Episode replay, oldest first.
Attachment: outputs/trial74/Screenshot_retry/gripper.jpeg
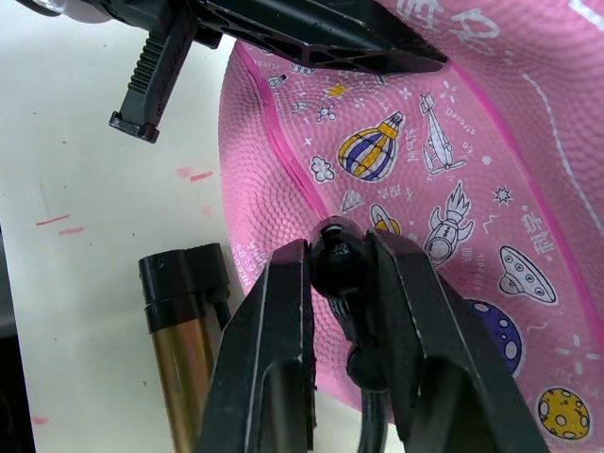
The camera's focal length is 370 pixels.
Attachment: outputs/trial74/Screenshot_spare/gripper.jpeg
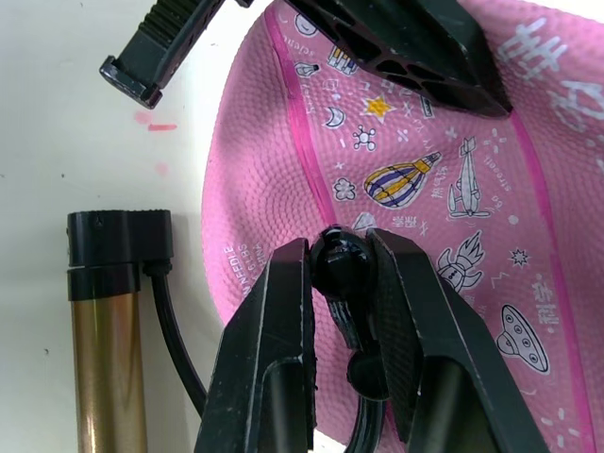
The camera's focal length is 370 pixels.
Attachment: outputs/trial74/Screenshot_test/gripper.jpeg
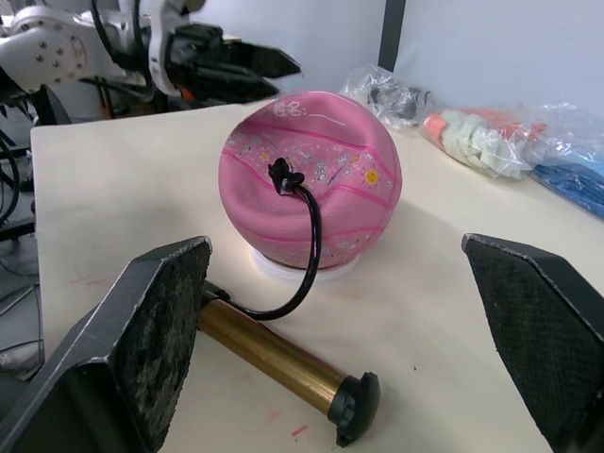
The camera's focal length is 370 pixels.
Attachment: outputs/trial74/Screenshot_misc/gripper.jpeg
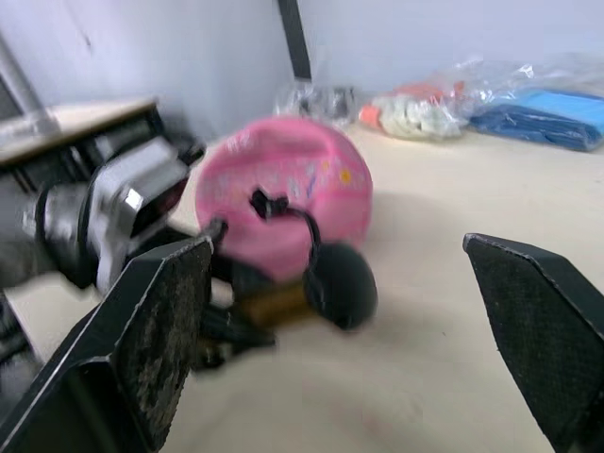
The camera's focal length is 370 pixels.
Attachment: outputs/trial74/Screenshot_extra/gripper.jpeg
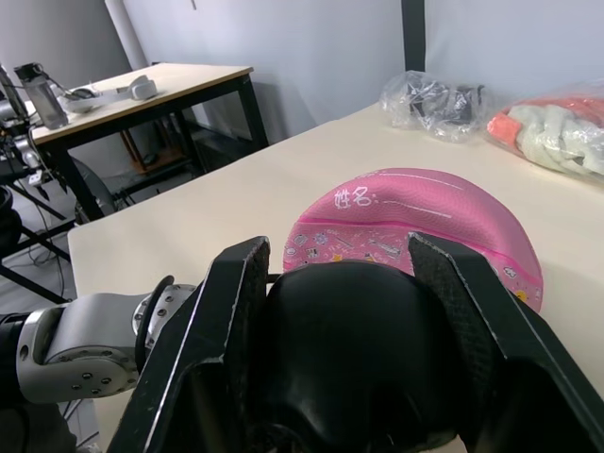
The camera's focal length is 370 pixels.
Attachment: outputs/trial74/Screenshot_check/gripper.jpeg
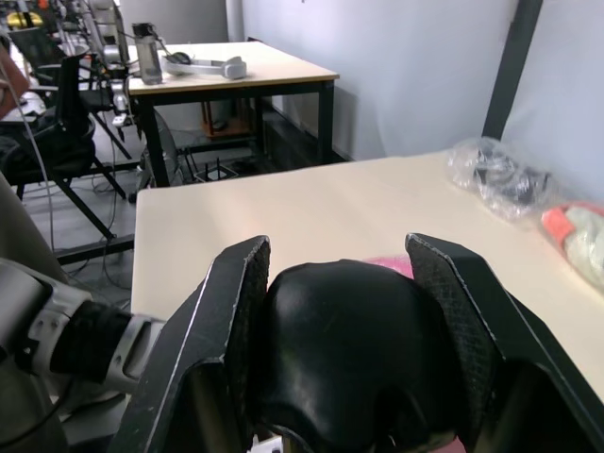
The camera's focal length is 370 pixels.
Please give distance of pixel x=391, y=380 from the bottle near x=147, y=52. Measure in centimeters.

139.6cm

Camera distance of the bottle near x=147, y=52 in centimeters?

121.0cm

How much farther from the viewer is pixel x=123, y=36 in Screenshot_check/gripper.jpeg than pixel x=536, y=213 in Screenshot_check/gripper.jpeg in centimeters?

81.2cm

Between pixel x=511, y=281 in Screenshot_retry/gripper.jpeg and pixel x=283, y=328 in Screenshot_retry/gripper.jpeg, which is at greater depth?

Pixel x=511, y=281 in Screenshot_retry/gripper.jpeg

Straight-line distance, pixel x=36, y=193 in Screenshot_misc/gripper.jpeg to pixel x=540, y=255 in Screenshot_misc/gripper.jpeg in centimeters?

28.8cm

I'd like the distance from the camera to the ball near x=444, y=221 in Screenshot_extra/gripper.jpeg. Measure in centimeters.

22.7cm

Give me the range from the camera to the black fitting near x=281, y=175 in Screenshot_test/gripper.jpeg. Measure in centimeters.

31.1cm

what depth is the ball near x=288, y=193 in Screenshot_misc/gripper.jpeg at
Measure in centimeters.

33.3cm

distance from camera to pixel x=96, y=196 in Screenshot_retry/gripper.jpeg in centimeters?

23.0cm

